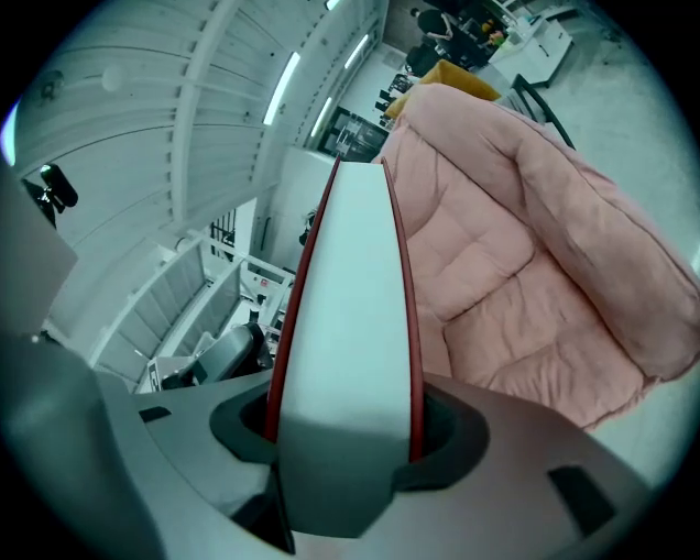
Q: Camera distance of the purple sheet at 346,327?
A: no purple sheet in view
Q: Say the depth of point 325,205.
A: 4.5 inches
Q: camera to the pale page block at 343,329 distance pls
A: 3.1 inches
